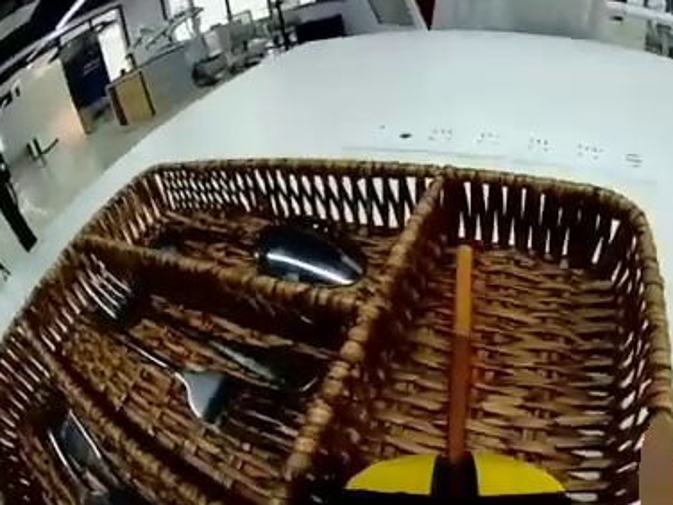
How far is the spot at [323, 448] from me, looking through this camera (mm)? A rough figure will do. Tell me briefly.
The camera is 100 mm from the spot at [323, 448].
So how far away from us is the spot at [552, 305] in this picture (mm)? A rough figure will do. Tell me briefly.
Its depth is about 151 mm.
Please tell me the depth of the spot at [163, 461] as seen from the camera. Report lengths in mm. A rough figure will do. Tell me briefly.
About 146 mm from the camera.
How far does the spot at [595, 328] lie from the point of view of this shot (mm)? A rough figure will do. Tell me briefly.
134 mm, roughly.
